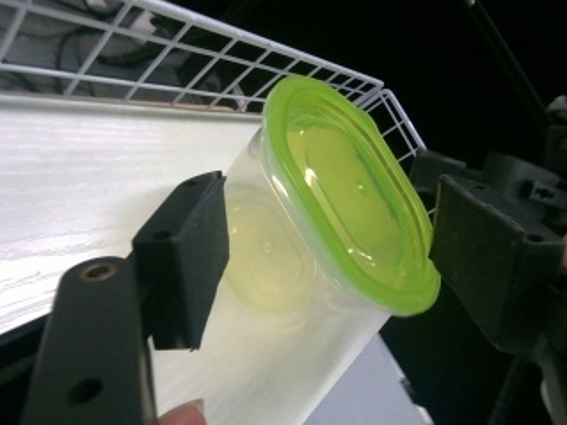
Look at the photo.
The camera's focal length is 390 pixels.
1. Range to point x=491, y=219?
9.1 cm
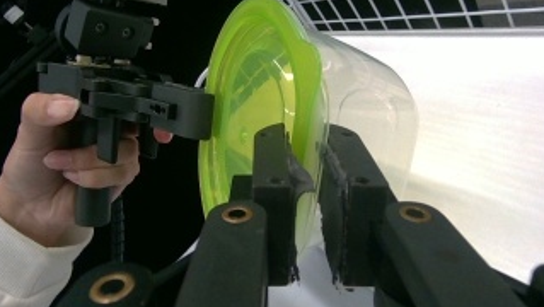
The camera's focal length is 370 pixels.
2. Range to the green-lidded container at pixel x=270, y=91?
13.7 cm
